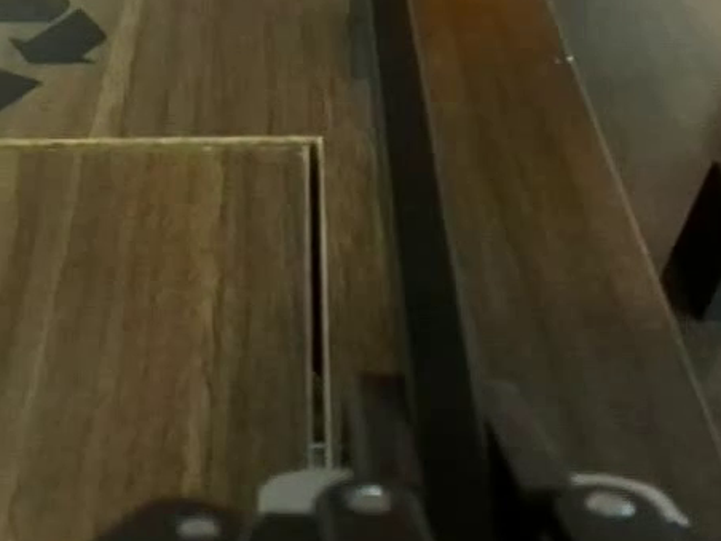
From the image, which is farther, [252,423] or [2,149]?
[2,149]

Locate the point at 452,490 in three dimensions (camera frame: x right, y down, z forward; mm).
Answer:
(11, 26, 142)

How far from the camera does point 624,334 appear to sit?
0.226 meters

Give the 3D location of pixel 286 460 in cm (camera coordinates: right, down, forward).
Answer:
(-1.2, 3.1, 19.2)

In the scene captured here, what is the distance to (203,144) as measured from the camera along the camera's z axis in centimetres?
27.1

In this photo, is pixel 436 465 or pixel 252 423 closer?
pixel 436 465

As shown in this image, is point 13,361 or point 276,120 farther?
point 276,120

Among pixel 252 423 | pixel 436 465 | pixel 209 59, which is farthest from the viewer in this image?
pixel 209 59

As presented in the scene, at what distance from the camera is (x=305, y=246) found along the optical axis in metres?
0.239

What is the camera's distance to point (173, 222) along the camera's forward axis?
24.4 cm

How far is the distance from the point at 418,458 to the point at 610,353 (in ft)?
0.279

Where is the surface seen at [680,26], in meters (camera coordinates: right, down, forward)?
(0.126, -0.097, 0.496)

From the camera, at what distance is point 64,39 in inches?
12.16

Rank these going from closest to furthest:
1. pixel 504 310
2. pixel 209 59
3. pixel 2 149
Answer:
pixel 504 310 → pixel 2 149 → pixel 209 59

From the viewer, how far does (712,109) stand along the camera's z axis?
0.442 m

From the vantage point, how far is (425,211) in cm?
18.7

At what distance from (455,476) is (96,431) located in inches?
2.99

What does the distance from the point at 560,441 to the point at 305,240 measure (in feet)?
0.226

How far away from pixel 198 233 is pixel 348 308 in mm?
39

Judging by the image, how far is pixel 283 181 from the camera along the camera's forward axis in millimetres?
258

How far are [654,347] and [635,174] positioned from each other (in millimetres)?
182

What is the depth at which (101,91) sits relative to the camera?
28.7cm
